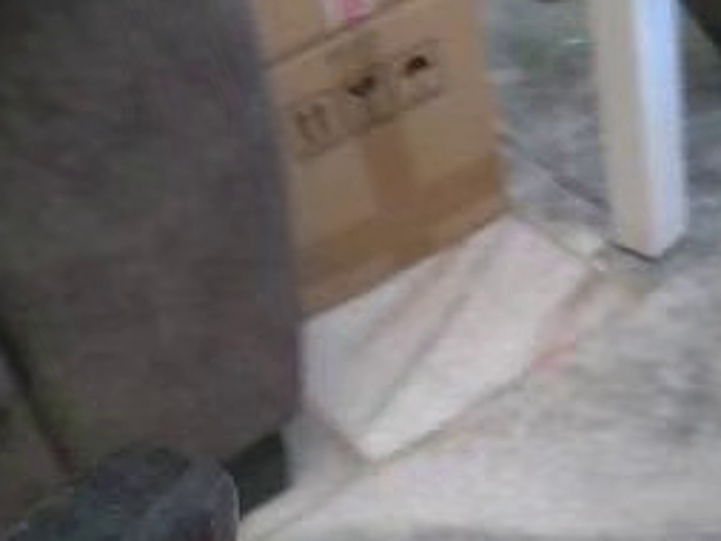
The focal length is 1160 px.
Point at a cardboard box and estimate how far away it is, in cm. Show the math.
Position in the image: (386, 103)
Endpoints: (372, 18), (407, 264)
Apparent size = sqrt((407 - 372)**2 + (264 - 18)**2) = 248 px
True size ~ 22.4 cm
Depth = focal length * true size / apparent size = 1160 * 22.4 / 248 = 104.8 cm
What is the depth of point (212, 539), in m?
0.093
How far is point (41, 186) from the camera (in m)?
0.648
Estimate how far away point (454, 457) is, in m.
0.908
